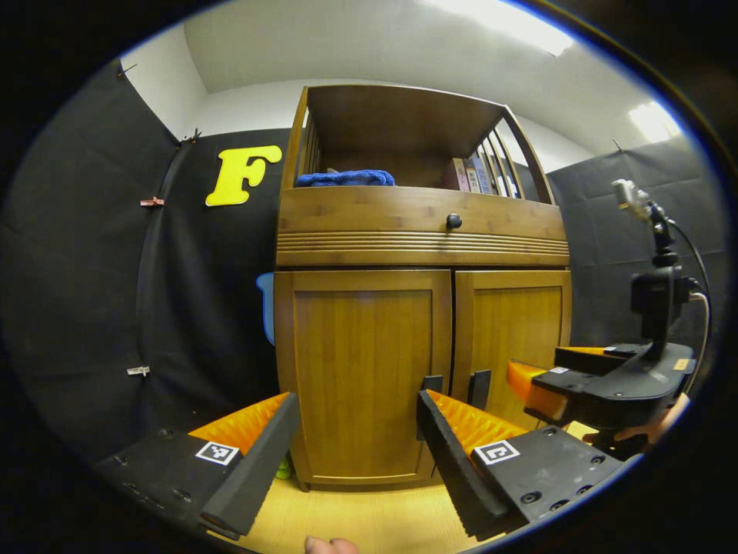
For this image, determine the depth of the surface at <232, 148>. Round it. 30 inches.
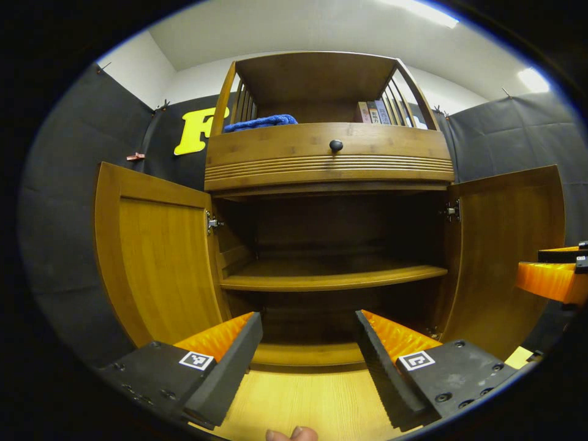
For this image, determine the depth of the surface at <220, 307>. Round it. 15 inches.
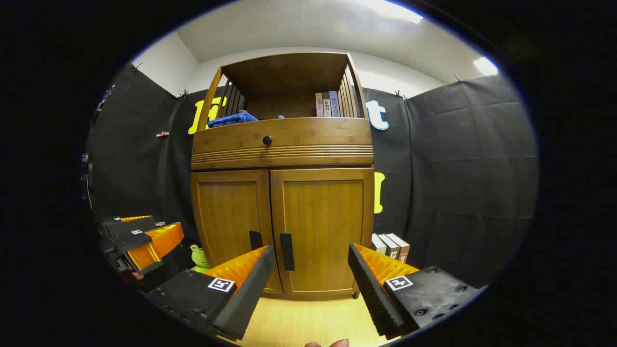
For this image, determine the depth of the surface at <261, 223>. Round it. 15 inches.
